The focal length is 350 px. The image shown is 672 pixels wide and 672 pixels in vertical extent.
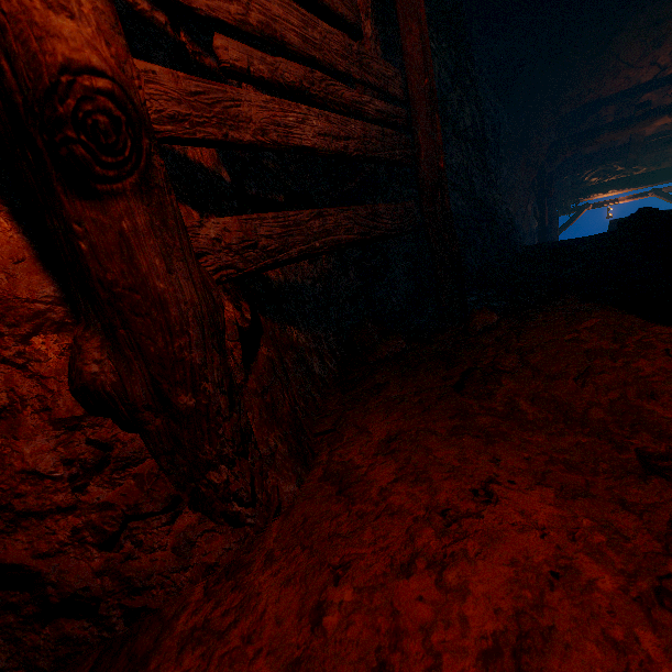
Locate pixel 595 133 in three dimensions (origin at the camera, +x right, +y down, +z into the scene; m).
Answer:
(6.36, -4.95, 8.79)

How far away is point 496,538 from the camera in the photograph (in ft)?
2.96

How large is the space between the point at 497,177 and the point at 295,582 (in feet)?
28.6

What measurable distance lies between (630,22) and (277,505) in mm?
9974

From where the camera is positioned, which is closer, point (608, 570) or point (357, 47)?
point (608, 570)

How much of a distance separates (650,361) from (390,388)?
3.76ft

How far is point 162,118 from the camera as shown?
123 centimetres

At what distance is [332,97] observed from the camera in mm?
2097

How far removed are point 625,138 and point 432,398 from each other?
41.8ft

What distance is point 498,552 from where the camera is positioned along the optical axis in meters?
0.85

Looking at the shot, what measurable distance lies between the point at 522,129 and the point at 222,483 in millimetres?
10553

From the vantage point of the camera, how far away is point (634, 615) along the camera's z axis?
70cm

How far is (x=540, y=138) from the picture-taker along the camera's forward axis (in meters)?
9.23

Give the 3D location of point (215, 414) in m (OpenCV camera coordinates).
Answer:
(-0.33, 0.21, 0.95)

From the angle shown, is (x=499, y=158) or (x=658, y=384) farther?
(x=499, y=158)

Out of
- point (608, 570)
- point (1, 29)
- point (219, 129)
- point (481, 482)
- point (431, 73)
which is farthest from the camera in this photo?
point (431, 73)

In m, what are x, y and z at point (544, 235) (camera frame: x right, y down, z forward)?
(5.69, -2.72, 9.73)

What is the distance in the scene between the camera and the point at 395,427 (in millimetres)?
1506

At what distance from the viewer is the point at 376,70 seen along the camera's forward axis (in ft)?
8.37

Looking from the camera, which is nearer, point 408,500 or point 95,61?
point 95,61

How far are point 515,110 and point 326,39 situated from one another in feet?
27.2

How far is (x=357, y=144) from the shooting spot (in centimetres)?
230

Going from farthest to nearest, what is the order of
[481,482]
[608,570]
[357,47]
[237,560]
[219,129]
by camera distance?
[357,47] → [219,129] → [481,482] → [237,560] → [608,570]
